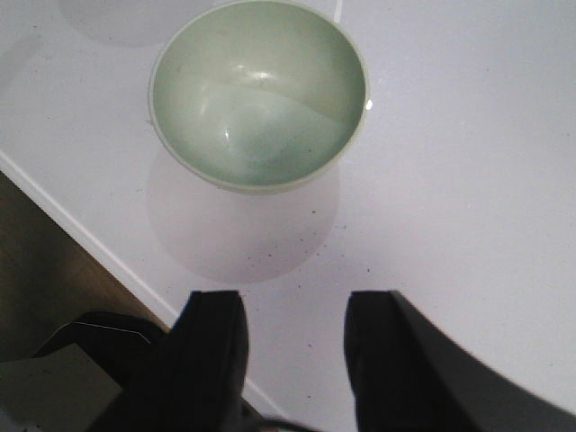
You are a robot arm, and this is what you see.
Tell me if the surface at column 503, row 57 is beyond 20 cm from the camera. Yes
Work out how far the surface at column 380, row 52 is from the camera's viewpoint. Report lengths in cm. 35.3 cm
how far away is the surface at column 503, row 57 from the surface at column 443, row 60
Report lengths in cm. 4.8 cm
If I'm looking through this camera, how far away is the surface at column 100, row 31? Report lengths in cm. 35.6 cm
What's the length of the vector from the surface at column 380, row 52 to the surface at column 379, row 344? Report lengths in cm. 30.6 cm
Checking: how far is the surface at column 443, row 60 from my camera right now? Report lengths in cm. 35.1 cm
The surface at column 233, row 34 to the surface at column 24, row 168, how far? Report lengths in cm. 17.5 cm
